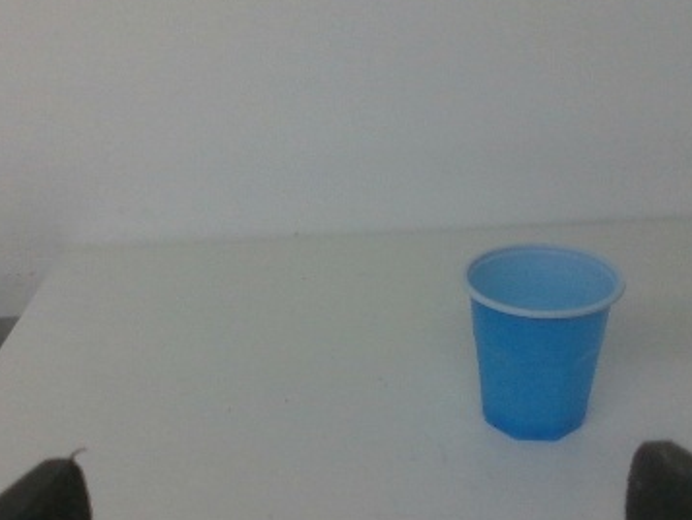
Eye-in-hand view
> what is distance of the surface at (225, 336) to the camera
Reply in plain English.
Somewhere near 20.2 in.
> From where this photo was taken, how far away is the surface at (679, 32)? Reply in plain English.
23.1 in or so.
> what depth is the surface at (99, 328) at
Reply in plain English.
Around 20.9 in.
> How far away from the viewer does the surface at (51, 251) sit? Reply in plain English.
Estimated at 25.8 in.
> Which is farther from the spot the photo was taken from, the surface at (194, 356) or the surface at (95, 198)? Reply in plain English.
It would be the surface at (95, 198).
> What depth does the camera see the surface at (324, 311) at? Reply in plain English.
21.1 in, roughly.
